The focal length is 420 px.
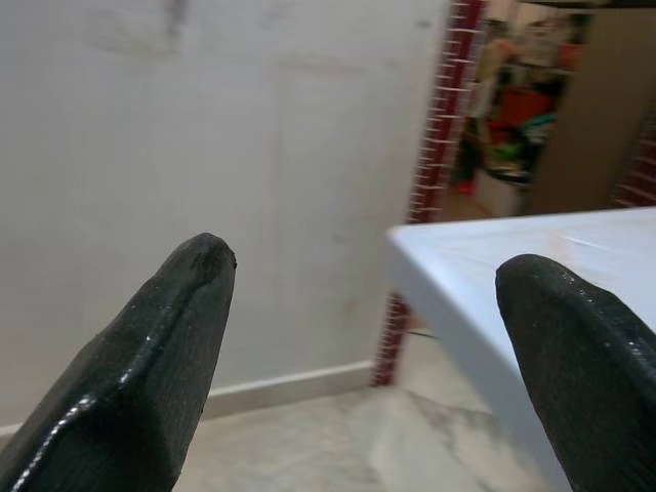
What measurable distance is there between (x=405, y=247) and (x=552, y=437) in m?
0.288

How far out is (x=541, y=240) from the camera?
0.400 m

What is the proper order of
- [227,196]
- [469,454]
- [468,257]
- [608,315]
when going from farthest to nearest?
[469,454] → [227,196] → [468,257] → [608,315]

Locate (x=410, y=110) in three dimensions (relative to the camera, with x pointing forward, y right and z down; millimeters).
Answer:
(838, 174, -263)

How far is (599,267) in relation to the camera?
0.364 meters

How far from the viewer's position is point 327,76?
77.6cm

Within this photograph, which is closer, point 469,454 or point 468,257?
point 468,257

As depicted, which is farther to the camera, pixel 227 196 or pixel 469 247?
pixel 227 196

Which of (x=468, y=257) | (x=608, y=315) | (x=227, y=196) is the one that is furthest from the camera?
(x=227, y=196)

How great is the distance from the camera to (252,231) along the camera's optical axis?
0.844m

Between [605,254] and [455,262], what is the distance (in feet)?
0.529

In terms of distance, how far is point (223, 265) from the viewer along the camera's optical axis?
9.2 centimetres

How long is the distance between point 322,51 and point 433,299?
0.598 meters

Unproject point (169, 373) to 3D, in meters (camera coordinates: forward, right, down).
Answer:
(0.064, -0.024, 0.021)

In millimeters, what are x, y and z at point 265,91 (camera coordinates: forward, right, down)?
(759, -107, -271)

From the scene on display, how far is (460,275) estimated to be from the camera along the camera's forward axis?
33.0 centimetres

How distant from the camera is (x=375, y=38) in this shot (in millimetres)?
777

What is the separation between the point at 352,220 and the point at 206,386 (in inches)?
32.53

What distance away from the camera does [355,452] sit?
0.968 meters

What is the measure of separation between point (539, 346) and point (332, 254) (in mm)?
843

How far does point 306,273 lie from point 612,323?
34.00 inches

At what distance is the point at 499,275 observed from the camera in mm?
102

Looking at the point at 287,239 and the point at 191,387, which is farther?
the point at 287,239
